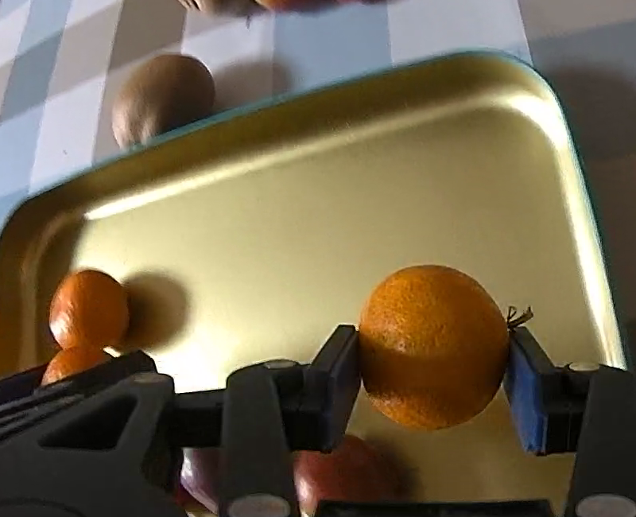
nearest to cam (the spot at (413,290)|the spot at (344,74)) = spot at (413,290)
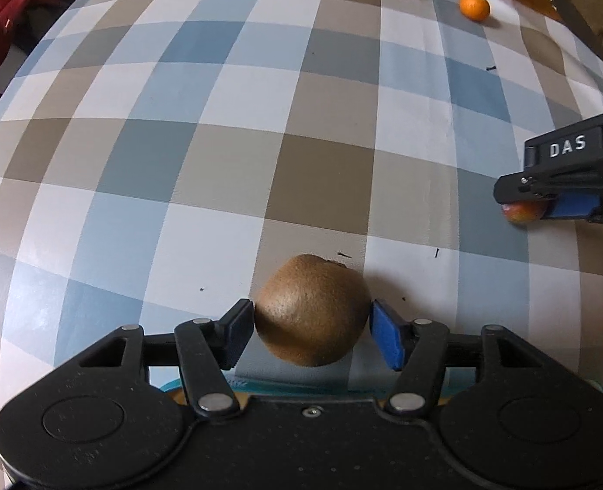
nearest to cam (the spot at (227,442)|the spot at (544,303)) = spot at (227,442)
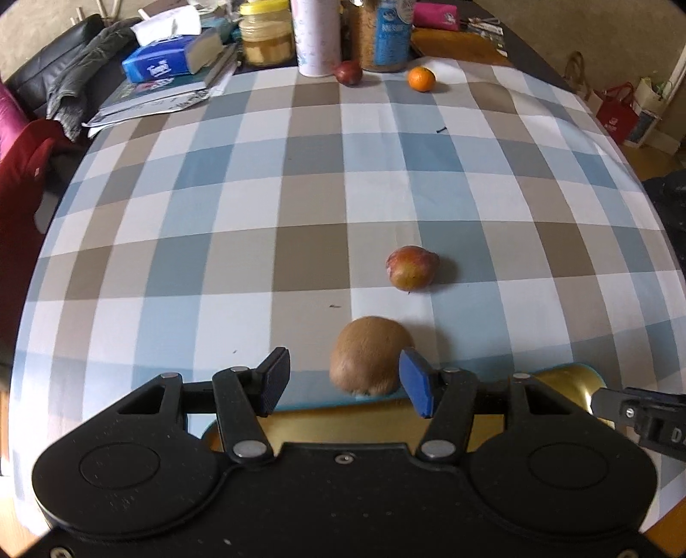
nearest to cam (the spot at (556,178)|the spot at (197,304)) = spot at (197,304)
